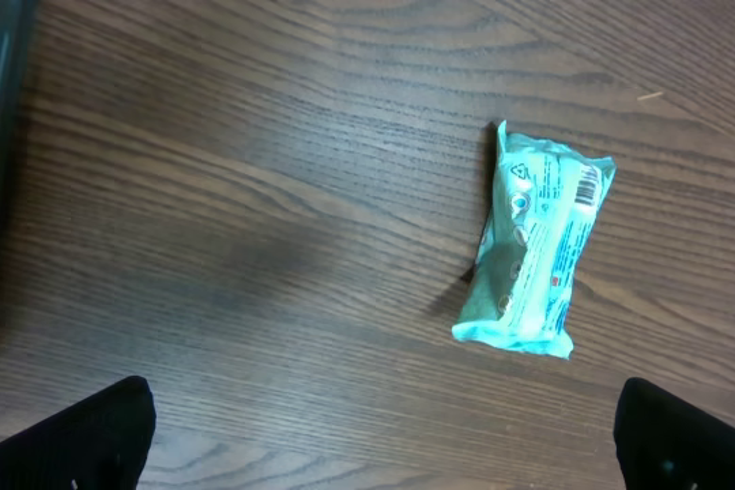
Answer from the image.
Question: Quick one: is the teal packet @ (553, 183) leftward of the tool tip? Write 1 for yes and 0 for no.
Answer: 0

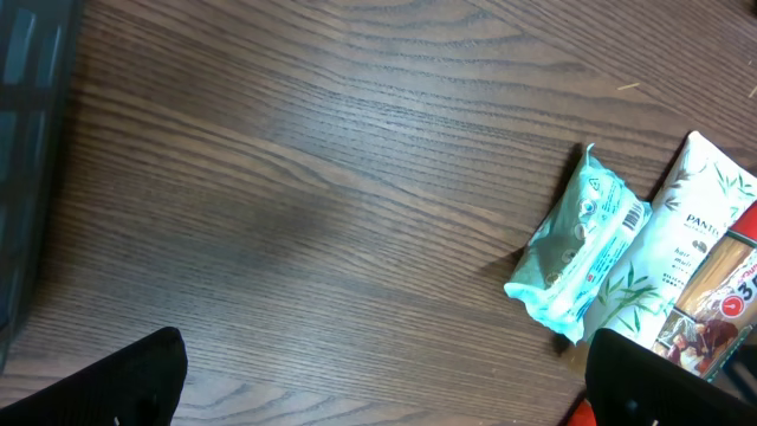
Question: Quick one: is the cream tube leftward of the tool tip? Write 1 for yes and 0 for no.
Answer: 0

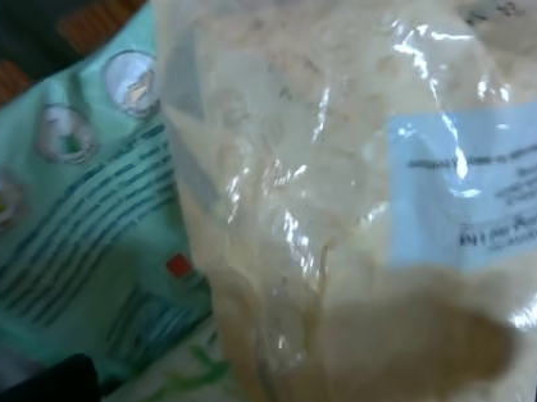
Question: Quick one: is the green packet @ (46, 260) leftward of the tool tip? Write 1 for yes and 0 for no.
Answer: 1

